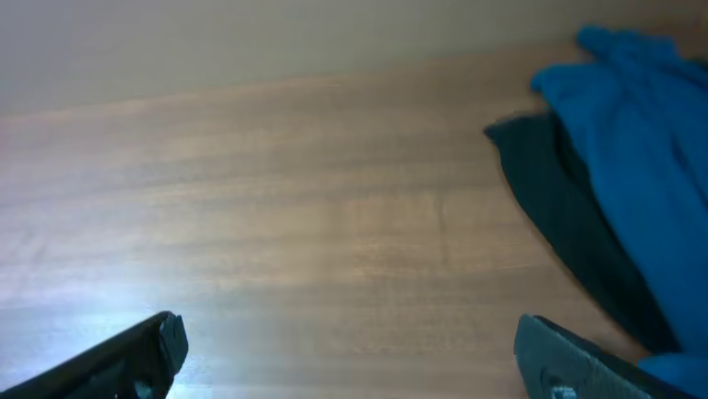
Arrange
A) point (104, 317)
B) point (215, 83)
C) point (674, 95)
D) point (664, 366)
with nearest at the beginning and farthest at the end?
point (664, 366) → point (104, 317) → point (674, 95) → point (215, 83)

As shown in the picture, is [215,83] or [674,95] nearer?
[674,95]

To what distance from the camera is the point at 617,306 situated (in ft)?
0.876

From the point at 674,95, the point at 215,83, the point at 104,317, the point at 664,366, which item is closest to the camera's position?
the point at 664,366

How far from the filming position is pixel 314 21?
512 millimetres

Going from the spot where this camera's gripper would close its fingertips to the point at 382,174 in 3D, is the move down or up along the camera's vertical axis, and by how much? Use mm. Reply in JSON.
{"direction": "up", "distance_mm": 62}

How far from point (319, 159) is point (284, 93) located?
0.565 ft

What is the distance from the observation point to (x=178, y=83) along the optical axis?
58.3 centimetres

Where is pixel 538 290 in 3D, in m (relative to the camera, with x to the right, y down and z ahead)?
(0.152, 0.075, 0.289)

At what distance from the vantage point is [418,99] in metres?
0.492

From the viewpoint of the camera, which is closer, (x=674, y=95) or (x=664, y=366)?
(x=664, y=366)

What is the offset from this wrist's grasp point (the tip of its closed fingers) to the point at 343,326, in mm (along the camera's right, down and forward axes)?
(-6, 69, 198)

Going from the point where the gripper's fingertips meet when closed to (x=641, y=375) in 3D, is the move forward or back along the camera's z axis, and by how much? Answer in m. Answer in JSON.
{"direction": "back", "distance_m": 0.032}

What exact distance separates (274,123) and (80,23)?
1.034 ft

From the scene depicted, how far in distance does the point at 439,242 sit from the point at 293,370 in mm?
167

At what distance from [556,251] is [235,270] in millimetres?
293

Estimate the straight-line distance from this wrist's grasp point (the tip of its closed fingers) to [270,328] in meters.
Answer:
0.228

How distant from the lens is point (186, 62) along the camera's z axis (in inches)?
21.86

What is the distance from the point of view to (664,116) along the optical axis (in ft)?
1.186

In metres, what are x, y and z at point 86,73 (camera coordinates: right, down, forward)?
(-0.420, -0.198, 0.565)

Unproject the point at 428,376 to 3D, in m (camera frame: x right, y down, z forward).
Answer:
(0.057, 0.129, 0.259)

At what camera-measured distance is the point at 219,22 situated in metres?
0.511

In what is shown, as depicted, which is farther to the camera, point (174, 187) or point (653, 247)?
point (174, 187)

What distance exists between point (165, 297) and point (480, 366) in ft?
0.918

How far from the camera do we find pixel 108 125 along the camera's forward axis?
1.849 ft

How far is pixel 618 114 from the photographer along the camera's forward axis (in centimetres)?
37.8

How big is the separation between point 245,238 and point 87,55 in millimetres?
428
